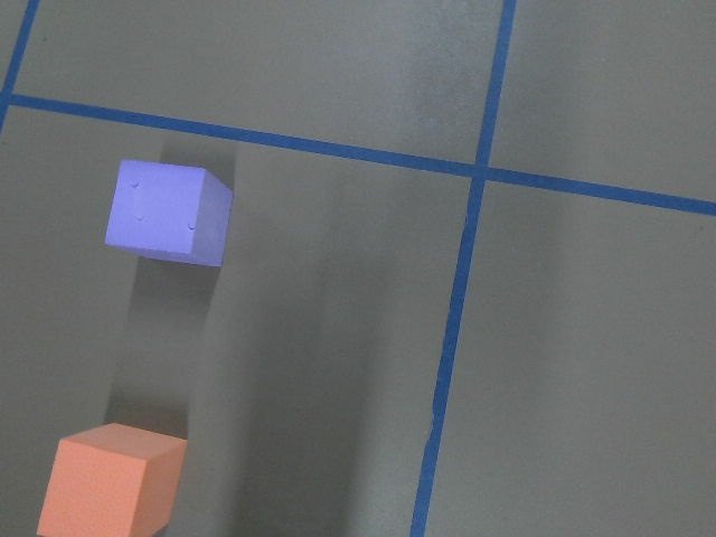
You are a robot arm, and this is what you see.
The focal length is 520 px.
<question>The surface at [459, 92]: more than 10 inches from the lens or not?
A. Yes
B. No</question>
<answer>A.</answer>
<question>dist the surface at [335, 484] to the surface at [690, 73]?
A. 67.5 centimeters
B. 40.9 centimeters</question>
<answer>B.</answer>
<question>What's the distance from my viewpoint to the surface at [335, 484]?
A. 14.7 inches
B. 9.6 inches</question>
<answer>A.</answer>
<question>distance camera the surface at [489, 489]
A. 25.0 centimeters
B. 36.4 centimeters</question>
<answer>B.</answer>
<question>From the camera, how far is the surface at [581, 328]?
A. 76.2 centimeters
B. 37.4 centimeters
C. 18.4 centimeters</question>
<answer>B.</answer>
